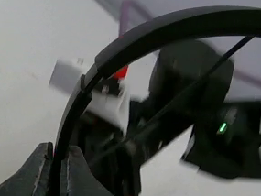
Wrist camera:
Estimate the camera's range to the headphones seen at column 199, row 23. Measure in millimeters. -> It's roughly 113 mm from the lens.
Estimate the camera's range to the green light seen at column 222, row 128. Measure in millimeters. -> It's roughly 376 mm from the lens.
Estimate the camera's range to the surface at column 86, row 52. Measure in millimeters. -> It's roughly 773 mm from the lens.
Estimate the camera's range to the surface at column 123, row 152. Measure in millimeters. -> It's roughly 334 mm from the lens.
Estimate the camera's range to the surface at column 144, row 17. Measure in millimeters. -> It's roughly 895 mm from the lens.
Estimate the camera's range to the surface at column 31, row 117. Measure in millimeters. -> It's roughly 624 mm from the lens.
